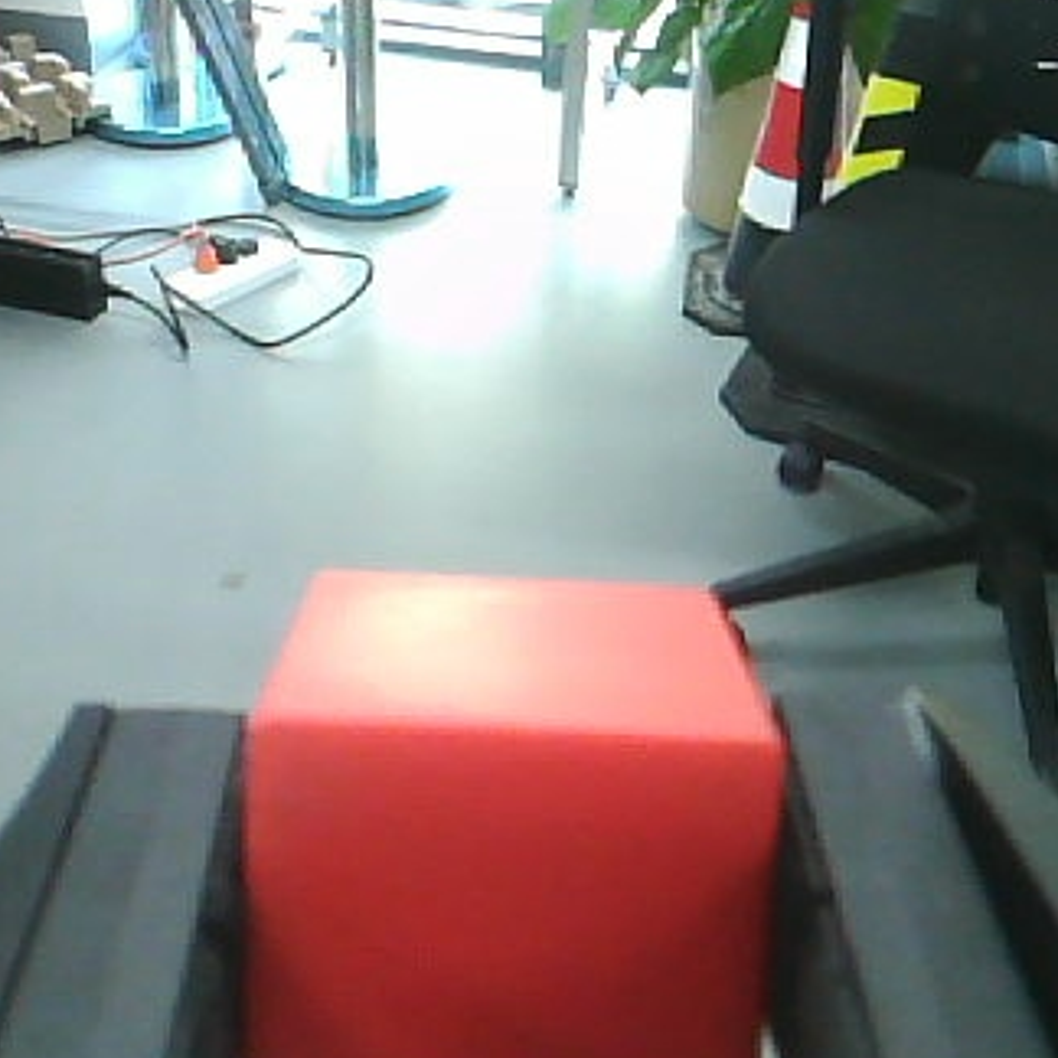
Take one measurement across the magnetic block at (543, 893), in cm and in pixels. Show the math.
Actual span: about 3.0 cm
Edge pixels: (245, 882), (770, 902)
Span in pixels = sqrt((770 - 245)^2 + (902 - 882)^2) = 525 px
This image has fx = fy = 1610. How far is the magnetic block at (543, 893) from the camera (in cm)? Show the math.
Distance from the camera = focal length * actual span / span in pixels = 1610 * 3.0 / 525 = 9.2 cm
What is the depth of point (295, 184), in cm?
258.8
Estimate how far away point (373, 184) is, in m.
2.605
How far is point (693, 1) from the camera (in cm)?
233.8
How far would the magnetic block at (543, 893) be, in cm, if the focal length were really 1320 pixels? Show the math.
Distance from the camera = focal length * actual span / span in pixels = 1320 * 3.0 / 525 = 7.5 cm
